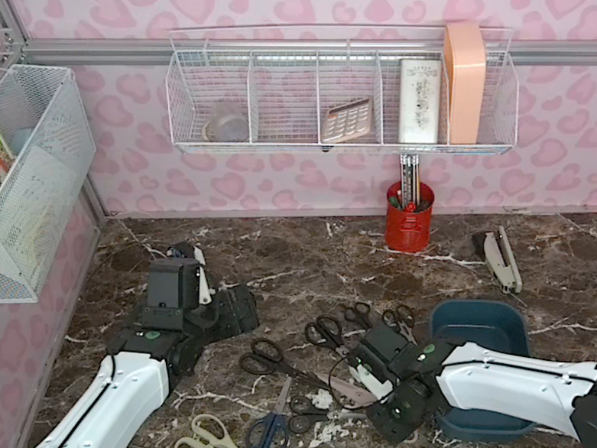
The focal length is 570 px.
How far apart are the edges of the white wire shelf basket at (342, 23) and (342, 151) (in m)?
0.234
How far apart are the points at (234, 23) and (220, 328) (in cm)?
51.8
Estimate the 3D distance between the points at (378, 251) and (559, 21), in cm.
52.4
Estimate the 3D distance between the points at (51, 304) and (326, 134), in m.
0.633
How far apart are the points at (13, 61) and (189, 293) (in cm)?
54.2
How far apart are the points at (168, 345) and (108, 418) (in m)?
0.119
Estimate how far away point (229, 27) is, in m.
0.958
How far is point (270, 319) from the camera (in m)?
1.067
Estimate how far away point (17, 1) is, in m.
0.919
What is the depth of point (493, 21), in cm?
95.9
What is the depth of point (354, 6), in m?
0.939
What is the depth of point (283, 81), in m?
1.019
